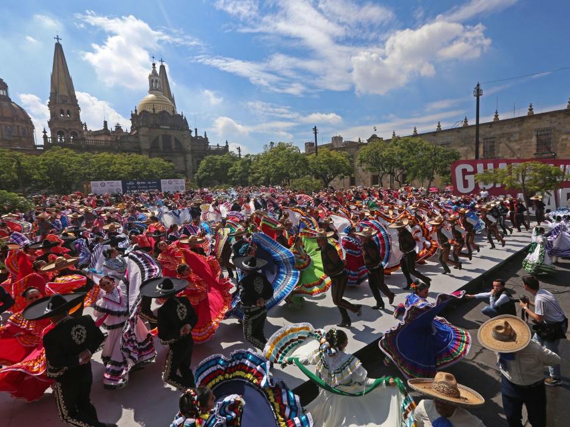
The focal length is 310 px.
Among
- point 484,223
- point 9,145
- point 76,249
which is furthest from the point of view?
point 9,145

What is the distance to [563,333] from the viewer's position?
377 cm

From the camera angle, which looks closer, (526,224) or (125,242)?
(125,242)

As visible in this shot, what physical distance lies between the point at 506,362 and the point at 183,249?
15.2 ft

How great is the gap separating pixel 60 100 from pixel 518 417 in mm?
79117

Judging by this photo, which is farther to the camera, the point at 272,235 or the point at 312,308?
the point at 272,235

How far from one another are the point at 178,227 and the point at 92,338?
6281mm

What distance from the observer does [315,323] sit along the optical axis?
18.8ft

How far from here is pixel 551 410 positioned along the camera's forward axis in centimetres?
360

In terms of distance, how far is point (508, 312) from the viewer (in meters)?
3.93

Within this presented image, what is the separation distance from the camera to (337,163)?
3798cm

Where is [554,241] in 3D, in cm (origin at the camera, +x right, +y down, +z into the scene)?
(748, 77, 860)

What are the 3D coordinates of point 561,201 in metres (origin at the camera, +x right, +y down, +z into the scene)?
(15.01, -0.63, 16.84)

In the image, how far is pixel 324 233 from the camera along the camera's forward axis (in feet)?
17.6

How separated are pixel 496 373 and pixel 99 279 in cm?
576

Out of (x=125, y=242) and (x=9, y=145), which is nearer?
(x=125, y=242)

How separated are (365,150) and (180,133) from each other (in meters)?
48.1

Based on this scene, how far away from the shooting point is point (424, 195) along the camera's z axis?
21499 millimetres

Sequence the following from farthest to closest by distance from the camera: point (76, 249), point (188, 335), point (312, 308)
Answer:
point (76, 249), point (312, 308), point (188, 335)

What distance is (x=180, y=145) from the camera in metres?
70.1

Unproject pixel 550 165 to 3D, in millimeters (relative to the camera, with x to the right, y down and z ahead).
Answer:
(11744, -2114, 13742)

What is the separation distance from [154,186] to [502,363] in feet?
109

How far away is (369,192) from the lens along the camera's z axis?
72.3 ft
